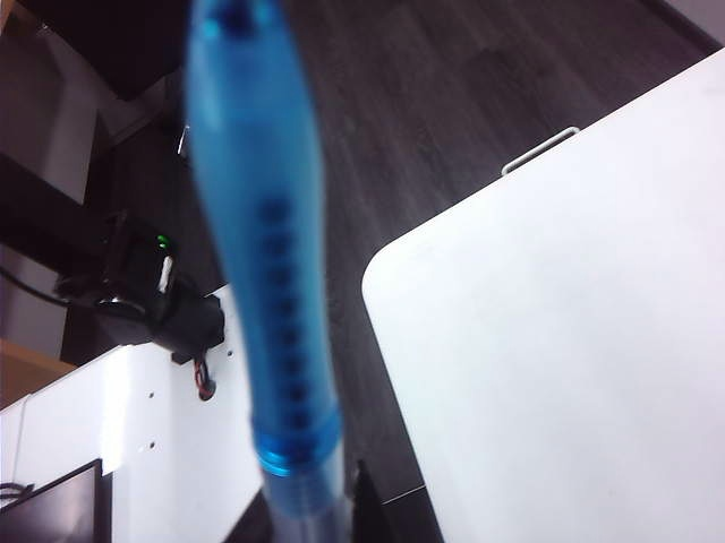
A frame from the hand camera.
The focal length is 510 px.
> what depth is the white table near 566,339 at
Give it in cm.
42.8
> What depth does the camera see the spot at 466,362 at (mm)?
457
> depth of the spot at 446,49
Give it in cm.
184.4
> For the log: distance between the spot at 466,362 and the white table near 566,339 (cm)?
8.6
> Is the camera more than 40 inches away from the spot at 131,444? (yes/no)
no
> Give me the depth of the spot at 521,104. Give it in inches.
61.7
